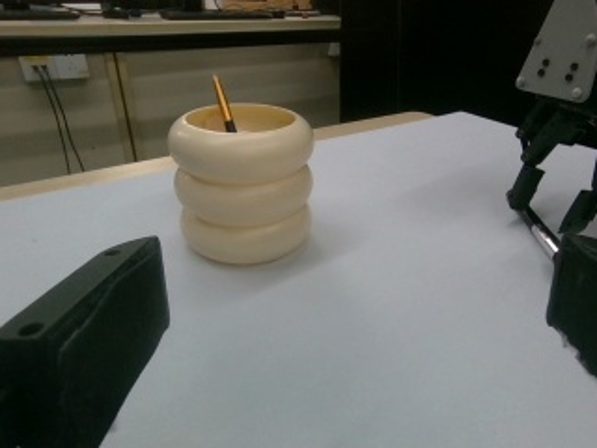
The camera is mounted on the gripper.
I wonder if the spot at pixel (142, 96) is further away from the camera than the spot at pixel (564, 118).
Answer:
yes
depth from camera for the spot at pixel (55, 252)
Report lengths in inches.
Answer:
12.5 inches
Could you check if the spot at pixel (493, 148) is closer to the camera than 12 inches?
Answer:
no
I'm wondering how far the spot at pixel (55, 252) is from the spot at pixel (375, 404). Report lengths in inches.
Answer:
10.3 inches
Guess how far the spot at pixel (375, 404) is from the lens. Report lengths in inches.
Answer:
7.9 inches
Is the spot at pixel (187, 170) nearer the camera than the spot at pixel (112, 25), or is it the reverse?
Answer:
the spot at pixel (187, 170)
